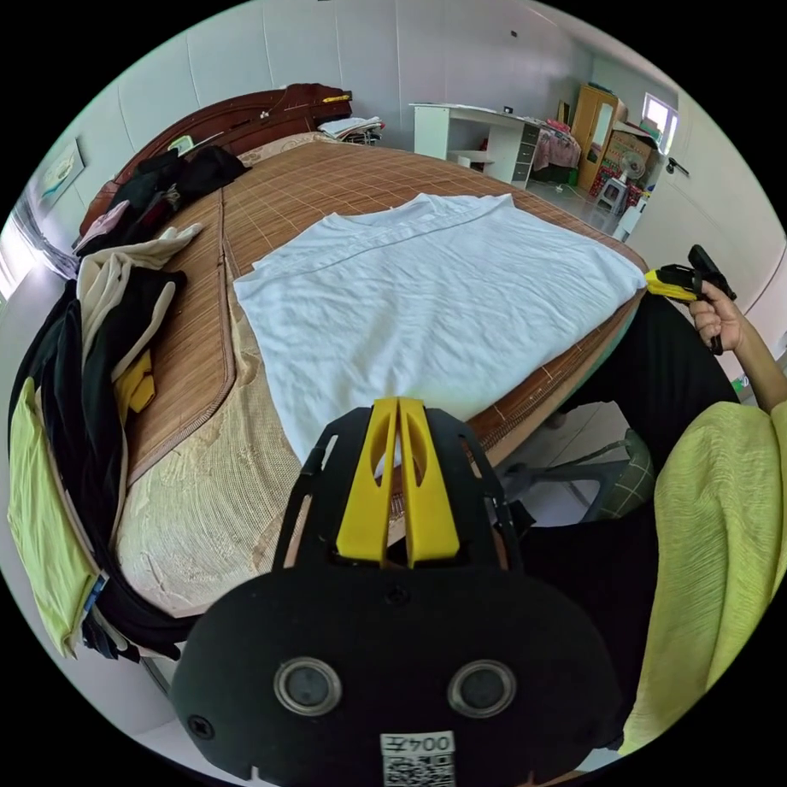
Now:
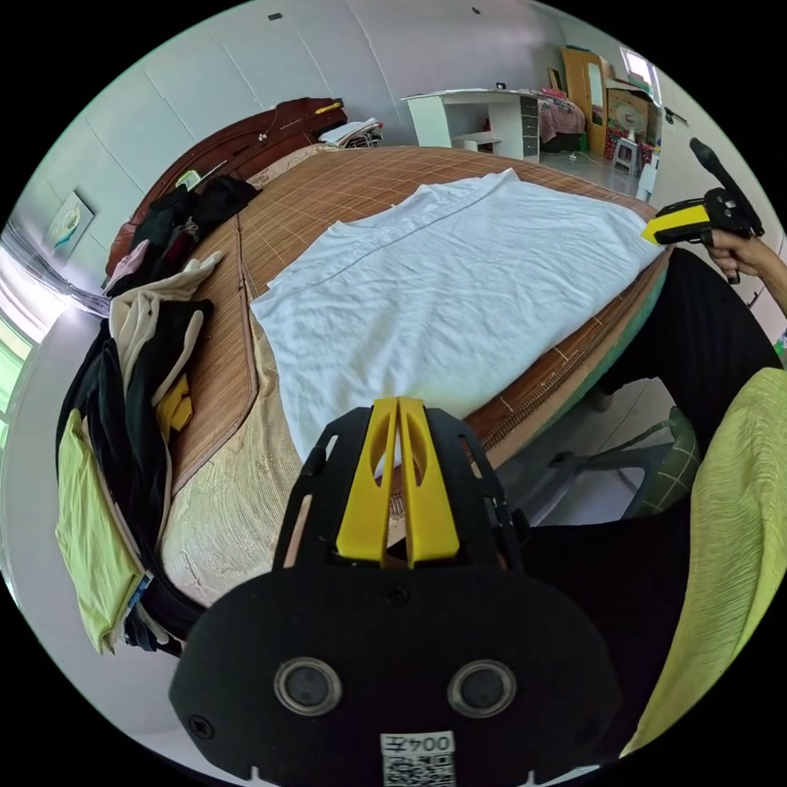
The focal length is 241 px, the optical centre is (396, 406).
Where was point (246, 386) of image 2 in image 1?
[221, 370]
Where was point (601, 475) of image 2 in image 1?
[553, 486]
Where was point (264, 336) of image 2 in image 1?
[245, 318]
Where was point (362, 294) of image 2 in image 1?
[359, 290]
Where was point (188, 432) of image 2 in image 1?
[148, 415]
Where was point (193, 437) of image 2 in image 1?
[154, 421]
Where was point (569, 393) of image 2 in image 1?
[551, 408]
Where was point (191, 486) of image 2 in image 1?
[152, 477]
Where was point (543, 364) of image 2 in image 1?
[533, 380]
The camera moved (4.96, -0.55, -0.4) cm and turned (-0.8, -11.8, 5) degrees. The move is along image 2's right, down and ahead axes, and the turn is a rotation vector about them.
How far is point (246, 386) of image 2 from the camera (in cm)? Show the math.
Match in image 1: (221, 370)
Lens distortion: too large to triangulate
Depth by eye ~ 34.8 cm
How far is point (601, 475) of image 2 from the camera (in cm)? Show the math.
Match in image 1: (553, 486)
Lens distortion: too large to triangulate
Depth by eye ~ 64.2 cm
